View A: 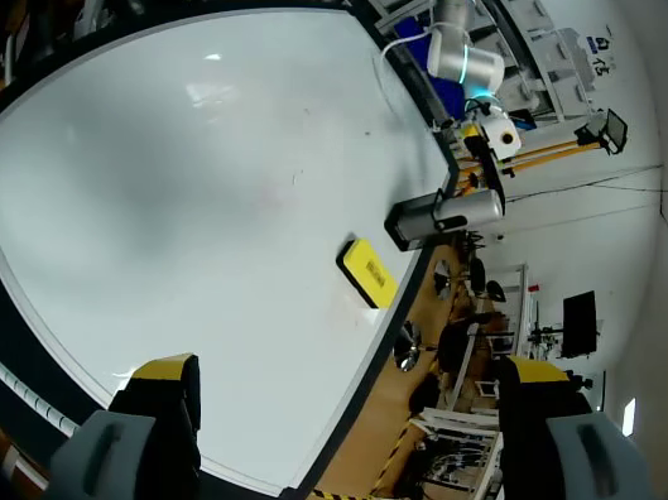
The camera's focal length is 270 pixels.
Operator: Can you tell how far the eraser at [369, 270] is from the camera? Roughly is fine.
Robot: 38 centimeters or so.
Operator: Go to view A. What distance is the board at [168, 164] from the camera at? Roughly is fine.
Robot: I'd say 23 centimeters.
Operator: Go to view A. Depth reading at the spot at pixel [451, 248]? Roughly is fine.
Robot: It's roughly 252 centimeters from the lens.
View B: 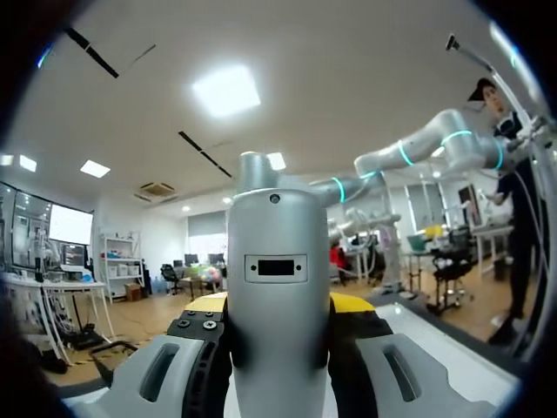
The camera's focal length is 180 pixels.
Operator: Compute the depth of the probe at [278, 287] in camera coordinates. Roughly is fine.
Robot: Depth: 7 centimeters.
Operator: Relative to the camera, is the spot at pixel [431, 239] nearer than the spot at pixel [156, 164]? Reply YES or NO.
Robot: NO
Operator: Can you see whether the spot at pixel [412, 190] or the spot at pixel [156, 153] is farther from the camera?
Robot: The spot at pixel [412, 190] is deeper.
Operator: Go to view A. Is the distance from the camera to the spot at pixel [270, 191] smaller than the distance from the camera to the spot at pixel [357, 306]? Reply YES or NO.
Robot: YES
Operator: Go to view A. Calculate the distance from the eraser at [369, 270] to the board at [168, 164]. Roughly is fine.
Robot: I'd say 29 centimeters.
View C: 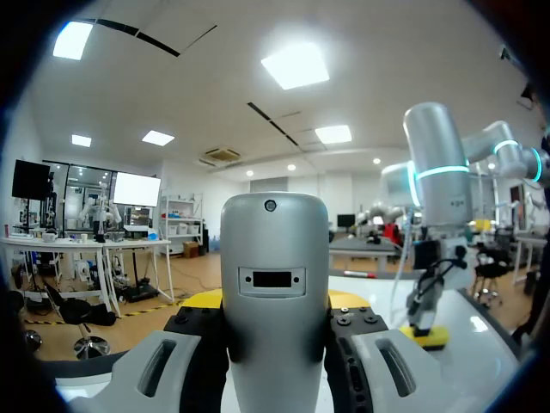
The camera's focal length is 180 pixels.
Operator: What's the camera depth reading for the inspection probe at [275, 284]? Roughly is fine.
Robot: The inspection probe at [275, 284] sits about 7 centimeters away.
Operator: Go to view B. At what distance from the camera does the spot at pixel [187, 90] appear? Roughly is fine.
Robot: Roughly 144 centimeters.
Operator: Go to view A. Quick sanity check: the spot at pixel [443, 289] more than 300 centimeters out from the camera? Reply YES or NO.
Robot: NO
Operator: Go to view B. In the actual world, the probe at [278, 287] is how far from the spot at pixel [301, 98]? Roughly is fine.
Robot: About 233 centimeters apart.
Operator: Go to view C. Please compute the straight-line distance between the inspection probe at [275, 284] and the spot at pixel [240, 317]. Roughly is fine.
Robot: They're about 2 centimeters apart.
